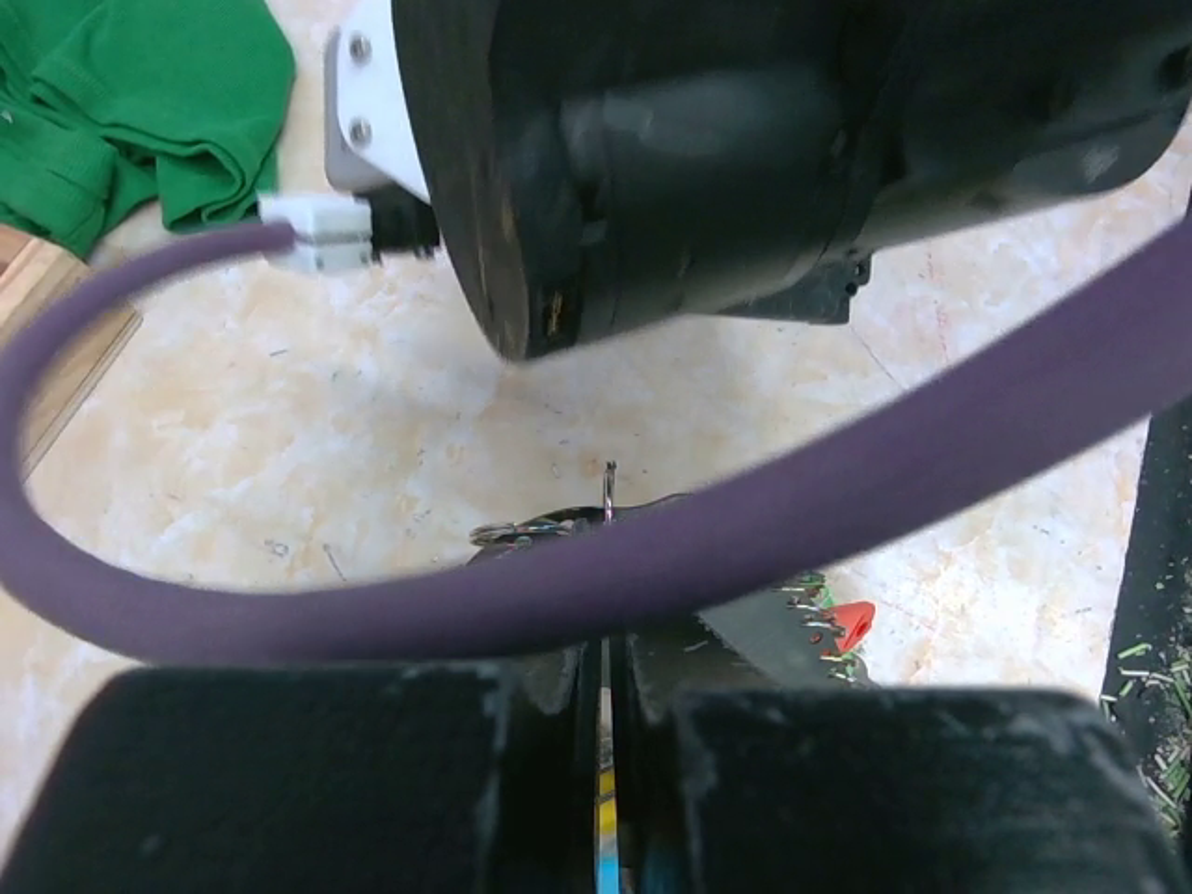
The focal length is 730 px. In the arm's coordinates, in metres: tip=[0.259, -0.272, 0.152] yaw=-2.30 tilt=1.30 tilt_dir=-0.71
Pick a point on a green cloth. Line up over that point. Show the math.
Green cloth: at (135, 101)
Going straight down, the gripper lands at: (644, 649)
Error right in the picture ≈ -0.243 m
Error up in the picture ≈ 0.257 m
Picture right, in the arm's axes = (cos(yaw), sin(yaw)) = (cos(-2.30), sin(-2.30)) = (-0.666, -0.746)
Picture up, in the arm's axes = (-sin(yaw), cos(yaw)) = (0.746, -0.666)
Move = error right × picture right + error up × picture up = -0.243 × (-0.666, -0.746) + 0.257 × (0.746, -0.666) = (0.354, 0.010) m
Target = tip + move = (0.259, -0.272) + (0.354, 0.010) = (0.613, -0.262) m
Length of the move = √(0.354² + 0.010²) = 0.354 m
Lined up before moving (within 0.02 m)? 0.354 ≥ 0.02, so no
